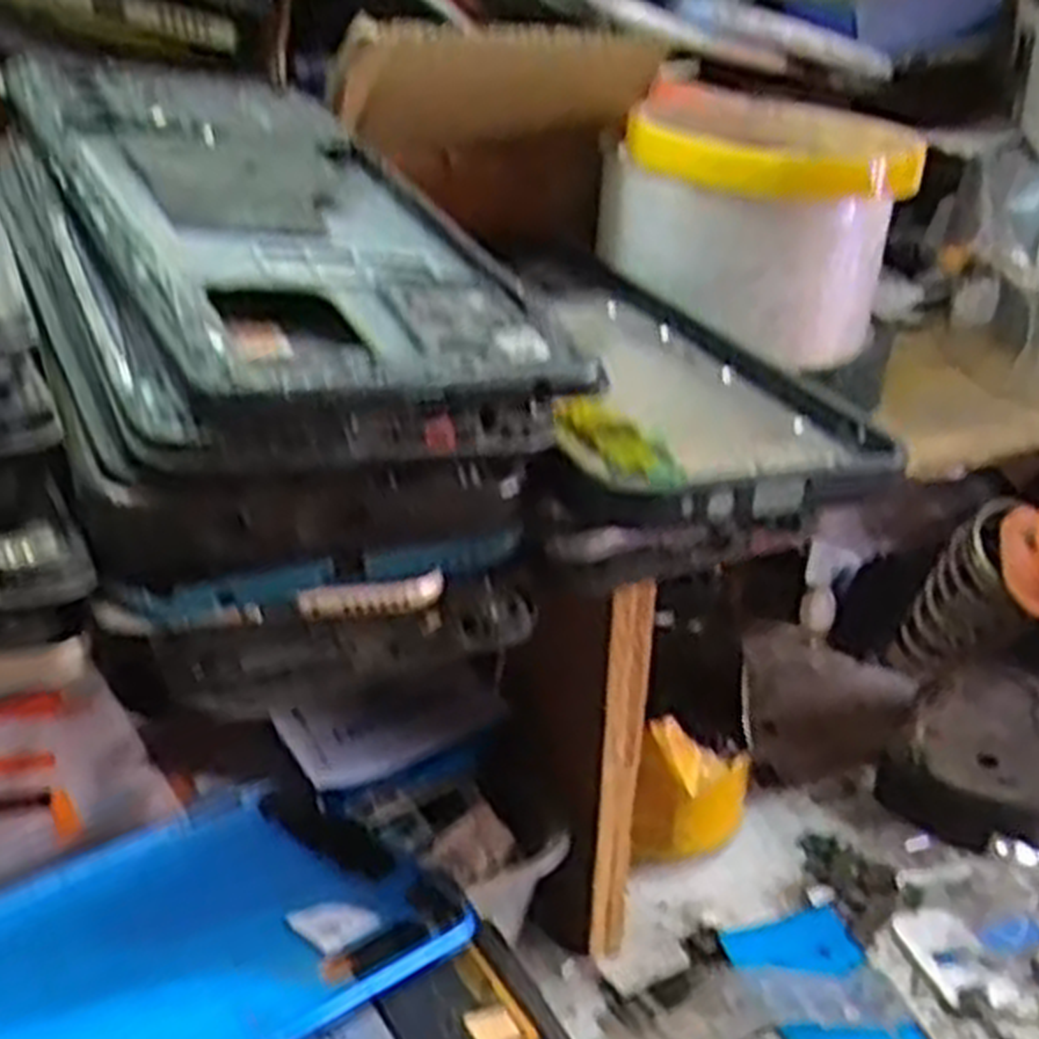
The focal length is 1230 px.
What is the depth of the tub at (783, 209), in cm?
36.0
